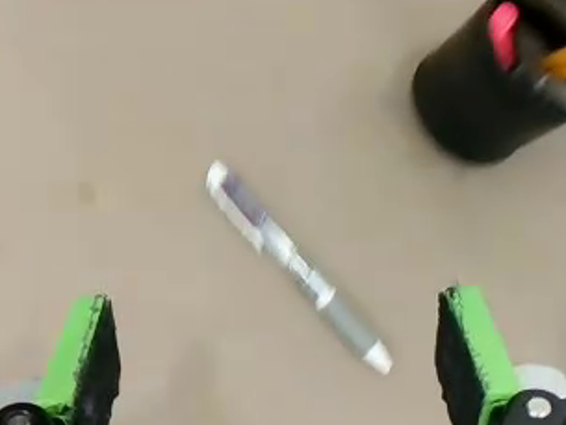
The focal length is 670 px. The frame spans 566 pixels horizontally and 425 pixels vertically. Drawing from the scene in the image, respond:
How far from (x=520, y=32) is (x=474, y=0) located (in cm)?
7.9

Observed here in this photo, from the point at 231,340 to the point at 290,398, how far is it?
4.4 cm

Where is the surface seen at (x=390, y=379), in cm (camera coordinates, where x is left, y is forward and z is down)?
(-5.9, 35.7, 9.2)

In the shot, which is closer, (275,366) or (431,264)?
(275,366)

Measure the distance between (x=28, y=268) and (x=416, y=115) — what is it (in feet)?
0.769

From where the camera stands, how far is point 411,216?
377 millimetres

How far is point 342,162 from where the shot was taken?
0.373 metres

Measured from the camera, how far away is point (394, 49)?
39.6 cm

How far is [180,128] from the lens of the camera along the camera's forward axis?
355mm

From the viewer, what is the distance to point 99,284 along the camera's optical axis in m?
0.330

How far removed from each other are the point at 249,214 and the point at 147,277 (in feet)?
0.203

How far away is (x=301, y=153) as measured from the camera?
1.211 ft

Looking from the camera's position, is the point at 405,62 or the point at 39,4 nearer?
the point at 39,4

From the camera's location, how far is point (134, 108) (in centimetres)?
35.1

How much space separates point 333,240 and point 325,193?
2.6 centimetres

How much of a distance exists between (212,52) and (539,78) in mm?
178

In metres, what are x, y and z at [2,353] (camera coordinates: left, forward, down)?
(0.138, 0.312, 0.073)

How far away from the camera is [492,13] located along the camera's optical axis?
300 mm

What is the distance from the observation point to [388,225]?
14.68 inches

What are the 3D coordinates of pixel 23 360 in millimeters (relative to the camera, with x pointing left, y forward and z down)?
(128, 314, 77)
